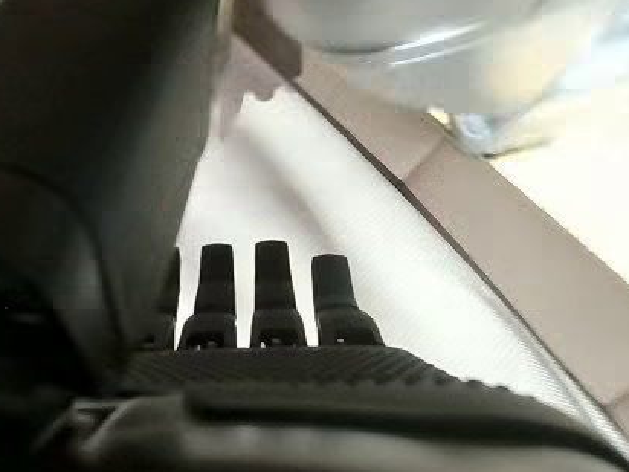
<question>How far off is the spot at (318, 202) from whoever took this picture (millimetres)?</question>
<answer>roughly 315 millimetres</answer>
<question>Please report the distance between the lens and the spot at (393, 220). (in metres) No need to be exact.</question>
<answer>roughly 0.34 metres</answer>
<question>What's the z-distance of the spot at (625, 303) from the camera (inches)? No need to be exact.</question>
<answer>roughly 17 inches</answer>
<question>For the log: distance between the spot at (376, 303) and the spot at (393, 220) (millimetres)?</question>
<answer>roughly 68 millimetres</answer>
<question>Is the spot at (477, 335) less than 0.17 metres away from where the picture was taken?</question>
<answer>nope</answer>
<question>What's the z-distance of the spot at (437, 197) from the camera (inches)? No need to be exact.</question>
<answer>roughly 16 inches</answer>
